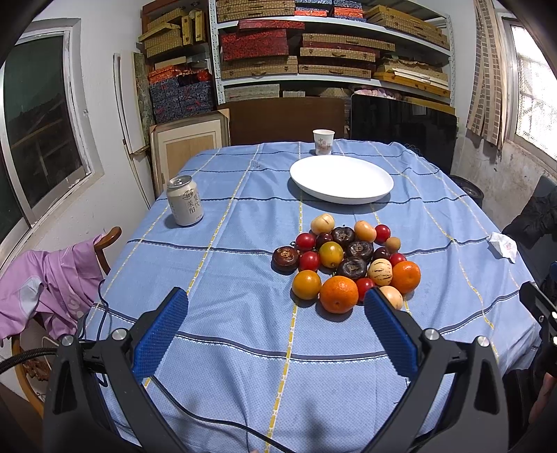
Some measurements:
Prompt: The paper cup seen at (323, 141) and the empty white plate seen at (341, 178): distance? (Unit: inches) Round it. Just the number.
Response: 8

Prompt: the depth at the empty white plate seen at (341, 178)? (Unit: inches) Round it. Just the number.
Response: 21

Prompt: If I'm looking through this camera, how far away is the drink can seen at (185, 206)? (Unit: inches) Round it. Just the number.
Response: 15

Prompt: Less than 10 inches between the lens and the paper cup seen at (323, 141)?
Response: No

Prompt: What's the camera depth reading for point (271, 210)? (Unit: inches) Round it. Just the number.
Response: 17

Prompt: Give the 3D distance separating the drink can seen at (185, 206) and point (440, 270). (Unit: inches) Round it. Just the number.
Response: 19

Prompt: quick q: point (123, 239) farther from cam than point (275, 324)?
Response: Yes

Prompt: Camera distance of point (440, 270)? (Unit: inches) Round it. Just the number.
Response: 11

